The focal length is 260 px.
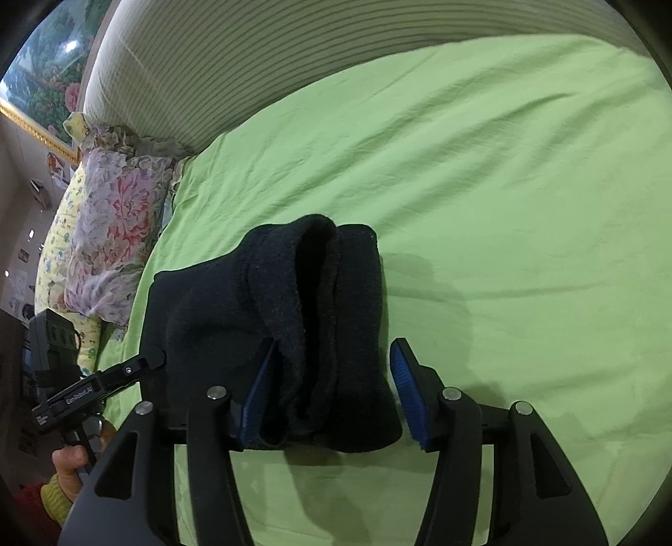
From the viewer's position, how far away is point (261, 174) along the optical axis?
273mm

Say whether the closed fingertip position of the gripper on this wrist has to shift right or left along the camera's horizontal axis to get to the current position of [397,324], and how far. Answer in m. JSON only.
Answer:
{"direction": "right", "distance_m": 0.039}

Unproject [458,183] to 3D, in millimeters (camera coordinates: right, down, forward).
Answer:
(87, -65, 157)

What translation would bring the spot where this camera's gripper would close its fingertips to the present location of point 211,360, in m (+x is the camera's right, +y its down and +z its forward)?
(-0.078, 0.017, 0.016)

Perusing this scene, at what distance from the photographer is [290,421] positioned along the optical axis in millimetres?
105

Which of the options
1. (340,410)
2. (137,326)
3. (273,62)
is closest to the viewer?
(340,410)

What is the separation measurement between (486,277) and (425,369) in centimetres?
7.9

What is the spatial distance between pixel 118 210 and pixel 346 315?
524 millimetres

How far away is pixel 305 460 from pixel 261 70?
1.381ft

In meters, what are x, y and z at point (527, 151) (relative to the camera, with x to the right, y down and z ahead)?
(0.139, -0.090, 0.130)

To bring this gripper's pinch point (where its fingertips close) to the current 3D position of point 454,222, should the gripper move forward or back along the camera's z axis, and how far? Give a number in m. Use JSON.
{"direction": "forward", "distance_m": 0.025}

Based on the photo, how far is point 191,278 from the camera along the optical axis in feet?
0.602

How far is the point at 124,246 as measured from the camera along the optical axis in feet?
1.284

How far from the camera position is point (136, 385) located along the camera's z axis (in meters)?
0.325

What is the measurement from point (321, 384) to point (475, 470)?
0.076 metres

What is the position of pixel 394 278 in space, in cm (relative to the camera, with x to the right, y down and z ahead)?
(4.0, 0.1, 16.6)

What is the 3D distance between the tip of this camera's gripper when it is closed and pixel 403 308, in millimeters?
54

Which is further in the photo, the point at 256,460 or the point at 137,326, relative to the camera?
the point at 137,326

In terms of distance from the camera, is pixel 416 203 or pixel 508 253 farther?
pixel 416 203

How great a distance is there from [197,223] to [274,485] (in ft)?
1.128

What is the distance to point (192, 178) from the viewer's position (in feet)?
1.294

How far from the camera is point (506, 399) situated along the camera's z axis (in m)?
0.104

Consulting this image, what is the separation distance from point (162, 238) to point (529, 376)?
0.512 m

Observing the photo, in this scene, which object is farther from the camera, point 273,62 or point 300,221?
point 273,62

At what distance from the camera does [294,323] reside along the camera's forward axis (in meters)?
0.106

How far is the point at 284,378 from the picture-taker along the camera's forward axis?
4.21 inches

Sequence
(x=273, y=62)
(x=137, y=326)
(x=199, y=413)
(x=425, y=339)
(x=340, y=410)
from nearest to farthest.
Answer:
(x=199, y=413), (x=340, y=410), (x=425, y=339), (x=273, y=62), (x=137, y=326)
